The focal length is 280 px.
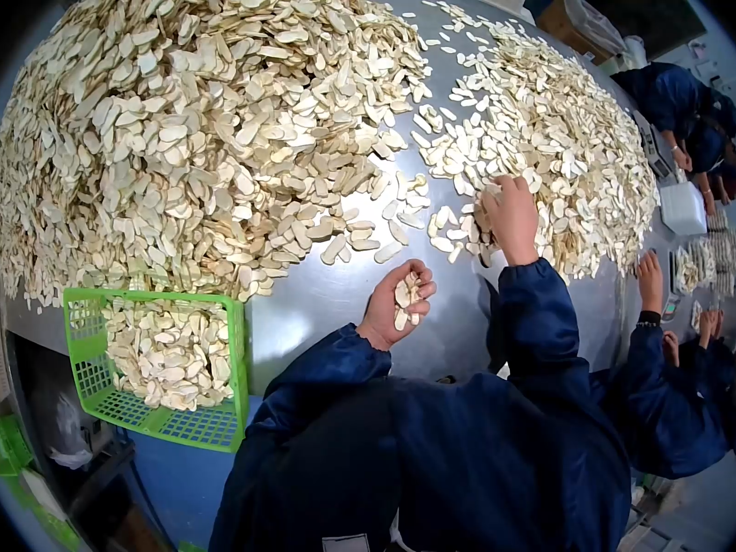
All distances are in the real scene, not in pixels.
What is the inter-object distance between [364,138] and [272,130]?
0.499 feet

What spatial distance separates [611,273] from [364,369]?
64.8 centimetres

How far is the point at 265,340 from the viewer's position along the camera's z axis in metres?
0.403

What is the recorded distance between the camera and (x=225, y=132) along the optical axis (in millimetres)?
284

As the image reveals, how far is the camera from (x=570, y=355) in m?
0.321

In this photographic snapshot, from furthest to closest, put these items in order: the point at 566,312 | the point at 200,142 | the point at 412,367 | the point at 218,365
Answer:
the point at 412,367 → the point at 218,365 → the point at 566,312 → the point at 200,142

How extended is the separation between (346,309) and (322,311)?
0.035 metres

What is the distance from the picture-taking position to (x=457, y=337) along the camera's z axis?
1.450ft

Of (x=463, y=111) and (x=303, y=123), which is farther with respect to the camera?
(x=463, y=111)

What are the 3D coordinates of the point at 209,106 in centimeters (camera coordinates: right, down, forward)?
(-19.4, -20.9, 25.9)

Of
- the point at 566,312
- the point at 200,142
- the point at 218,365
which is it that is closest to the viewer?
the point at 200,142

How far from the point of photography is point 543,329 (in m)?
0.332

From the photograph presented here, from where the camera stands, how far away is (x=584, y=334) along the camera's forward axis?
491 millimetres

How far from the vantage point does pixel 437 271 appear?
443mm

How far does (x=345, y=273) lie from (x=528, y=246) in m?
0.269

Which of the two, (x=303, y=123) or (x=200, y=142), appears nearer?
(x=200, y=142)

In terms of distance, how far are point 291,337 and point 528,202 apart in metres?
0.403

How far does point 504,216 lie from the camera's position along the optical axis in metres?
0.362

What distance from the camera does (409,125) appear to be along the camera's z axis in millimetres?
442

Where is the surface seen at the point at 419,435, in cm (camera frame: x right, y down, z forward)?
(4.4, 14.0, 21.8)

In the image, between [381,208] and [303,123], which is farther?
[381,208]

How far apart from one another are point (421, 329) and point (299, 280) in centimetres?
20.0

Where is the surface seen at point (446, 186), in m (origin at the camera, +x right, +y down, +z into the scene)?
(0.130, -0.152, 0.447)
